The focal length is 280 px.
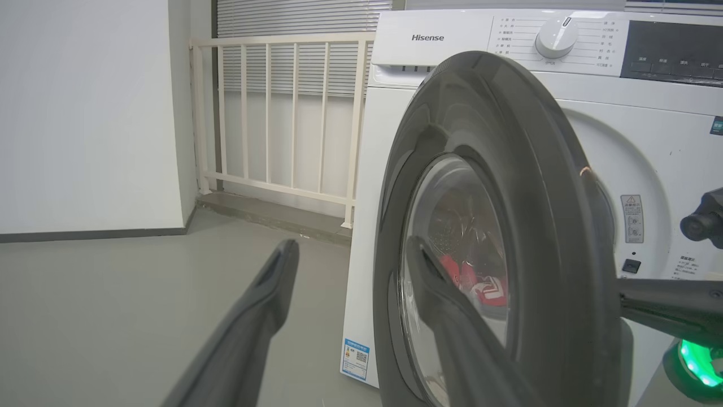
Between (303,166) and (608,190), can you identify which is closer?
(608,190)

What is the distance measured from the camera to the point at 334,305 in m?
1.03

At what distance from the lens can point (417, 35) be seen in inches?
18.33

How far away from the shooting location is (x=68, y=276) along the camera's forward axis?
1045 millimetres

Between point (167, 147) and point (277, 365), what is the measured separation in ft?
4.01

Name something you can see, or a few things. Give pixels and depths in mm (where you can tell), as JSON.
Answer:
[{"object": "white wall", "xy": [85, 112], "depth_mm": 1182}, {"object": "pale railing", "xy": [282, 112], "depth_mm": 1577}, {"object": "glossy black door", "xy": [508, 186]}]

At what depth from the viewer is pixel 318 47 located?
1387 millimetres

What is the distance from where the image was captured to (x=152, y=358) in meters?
0.73

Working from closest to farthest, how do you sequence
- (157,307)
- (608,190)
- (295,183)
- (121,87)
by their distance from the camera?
(608,190) → (157,307) → (121,87) → (295,183)

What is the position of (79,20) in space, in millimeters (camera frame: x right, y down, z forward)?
(-1202, -842, 1066)

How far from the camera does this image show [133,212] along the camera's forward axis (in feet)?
4.58

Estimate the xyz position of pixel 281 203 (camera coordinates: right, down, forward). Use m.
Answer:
(-0.556, -0.102, 1.891)

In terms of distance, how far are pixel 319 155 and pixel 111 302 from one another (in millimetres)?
1116

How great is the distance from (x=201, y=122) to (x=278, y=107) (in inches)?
23.31

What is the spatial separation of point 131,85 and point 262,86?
624mm

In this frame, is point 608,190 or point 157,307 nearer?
point 608,190

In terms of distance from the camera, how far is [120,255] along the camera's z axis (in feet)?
4.08

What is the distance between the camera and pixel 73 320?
0.83 meters
